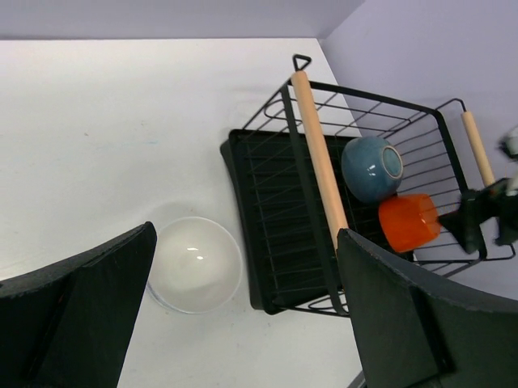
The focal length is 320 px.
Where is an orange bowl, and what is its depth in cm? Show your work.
Position in the image: (409, 221)
Endpoints: (383, 232), (435, 208)
Span in the image = √((435 − 383)² + (232 − 208)²) = 57 px
Actual span ≈ 10.7 cm
Depth = focal length × actual span / span in the image = 320 × 10.7 / 57 = 60.1 cm
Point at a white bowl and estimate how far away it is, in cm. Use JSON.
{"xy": [197, 270], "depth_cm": 43.1}
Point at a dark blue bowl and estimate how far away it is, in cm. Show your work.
Position in the image: (371, 162)
Endpoints: (362, 137), (383, 199)
Span in the image = √((383 − 362)² + (199 − 137)²) = 65 px
Actual span ≈ 12.9 cm
Depth = focal length × actual span / span in the image = 320 × 12.9 / 65 = 63.5 cm
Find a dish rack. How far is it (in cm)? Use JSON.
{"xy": [294, 275], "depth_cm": 52.5}
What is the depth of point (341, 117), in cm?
74.5
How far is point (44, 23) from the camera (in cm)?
41.6
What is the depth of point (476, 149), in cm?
60.5
